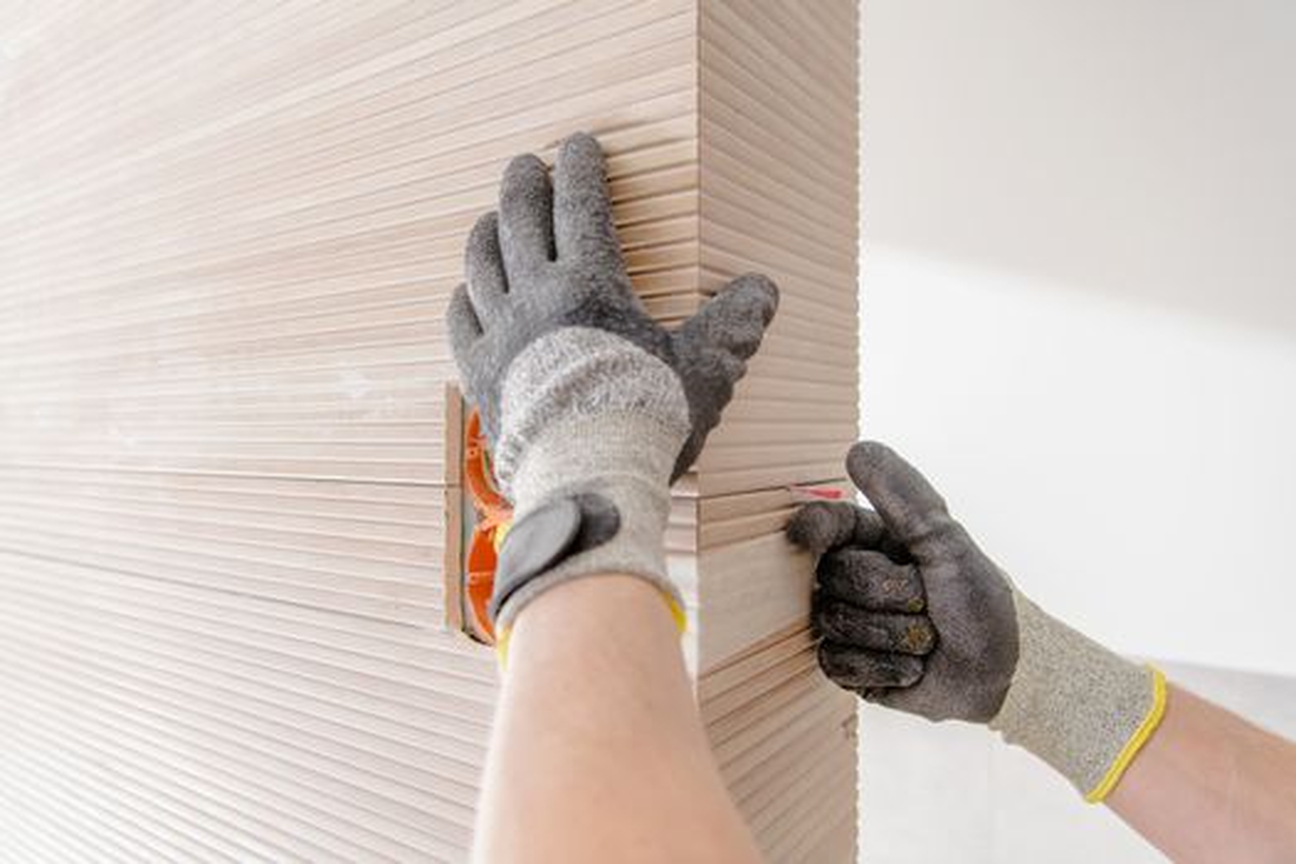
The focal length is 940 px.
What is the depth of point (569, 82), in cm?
55.9
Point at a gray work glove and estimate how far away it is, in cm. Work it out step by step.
Position in the image: (586, 381)
Edges: (566, 144), (606, 569)
Size in pixels = √((606 − 566)² + (569 − 144)²) = 427 px
True size ≈ 22.9 cm
Distance from the camera = focal length × true size / size in pixels = 940 × 22.9 / 427 = 50.4 cm
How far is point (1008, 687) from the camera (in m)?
0.688
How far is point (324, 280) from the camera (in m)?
0.689
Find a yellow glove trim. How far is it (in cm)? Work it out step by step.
Position in the image: (670, 606)
Edges: (497, 648), (687, 613)
Size in pixels = √((687 − 497)² + (648 − 613)²) = 193 px
True size ≈ 9.3 cm
Distance from the camera = focal length × true size / size in pixels = 940 × 9.3 / 193 = 45.3 cm
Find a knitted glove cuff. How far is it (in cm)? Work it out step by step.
Position in the image: (588, 460)
Edges: (573, 578), (601, 332)
Size in pixels = √((601 − 573)² + (578 − 332)²) = 248 px
True size ≈ 12.9 cm
Distance from the camera = focal length × true size / size in pixels = 940 × 12.9 / 248 = 48.9 cm
